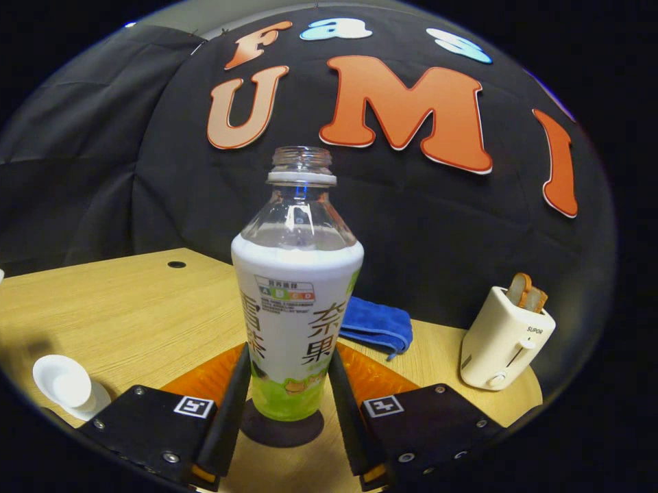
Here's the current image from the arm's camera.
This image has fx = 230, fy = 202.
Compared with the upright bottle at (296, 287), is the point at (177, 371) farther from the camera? yes
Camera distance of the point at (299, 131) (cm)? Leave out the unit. 41.0
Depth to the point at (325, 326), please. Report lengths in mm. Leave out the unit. 87
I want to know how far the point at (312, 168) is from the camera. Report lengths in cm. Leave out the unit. 8.6
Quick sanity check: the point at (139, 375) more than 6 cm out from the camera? yes
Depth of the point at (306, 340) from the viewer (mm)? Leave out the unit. 86
